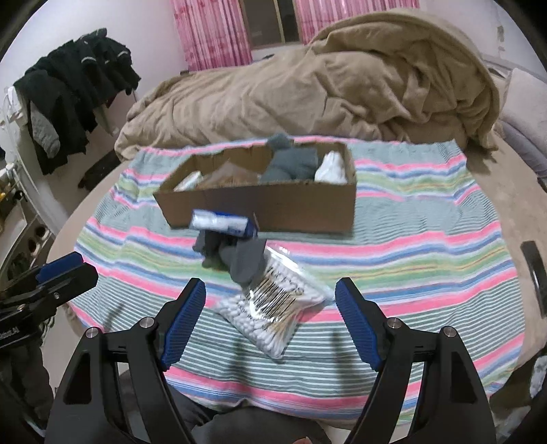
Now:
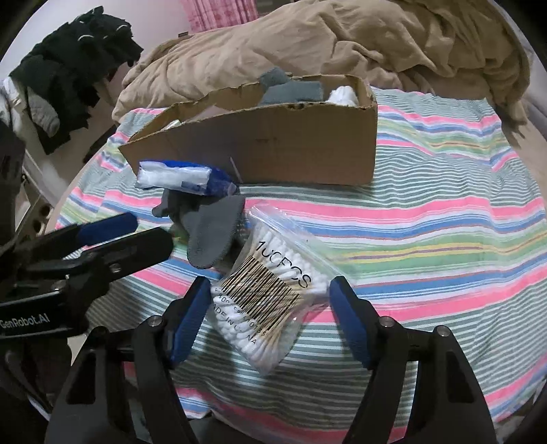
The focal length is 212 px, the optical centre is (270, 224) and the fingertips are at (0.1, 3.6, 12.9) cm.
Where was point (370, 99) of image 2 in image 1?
[352, 175]
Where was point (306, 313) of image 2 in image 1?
[300, 311]
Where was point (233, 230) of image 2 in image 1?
[260, 259]
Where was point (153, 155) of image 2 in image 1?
[188, 204]
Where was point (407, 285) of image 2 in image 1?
[378, 294]
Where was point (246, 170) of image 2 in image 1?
[262, 222]
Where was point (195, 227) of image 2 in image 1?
[234, 257]
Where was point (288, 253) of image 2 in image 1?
[288, 275]
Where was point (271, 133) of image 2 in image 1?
[284, 199]
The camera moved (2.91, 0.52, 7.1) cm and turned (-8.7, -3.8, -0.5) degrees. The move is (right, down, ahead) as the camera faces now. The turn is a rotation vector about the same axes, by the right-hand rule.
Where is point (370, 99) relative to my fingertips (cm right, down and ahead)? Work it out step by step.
Same point in image 1: (352, 175)
Lens distortion: too large to triangulate
Depth: about 11.2 cm
Right of the camera: about 6.7 cm
Down from the camera: about -8.4 cm
Offset = (right, down, depth) - fingertips = (6.7, -8.4, 11.2) - (0.1, 3.6, 12.9) = (6.6, -12.0, -1.7) cm
If I closed now, would that point be between the fingertips? no
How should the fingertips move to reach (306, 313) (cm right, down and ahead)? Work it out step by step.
Same point in image 1: (300, 311)
Lens distortion: too large to triangulate
Depth: about 11.1 cm
Right of the camera: about 2.0 cm
Down from the camera: about 5.0 cm
Offset = (right, down, depth) - fingertips = (2.0, 5.0, 11.1) - (0.1, 3.6, 12.9) = (1.9, 1.4, -1.8) cm
If I closed now, would that point be between the fingertips? yes
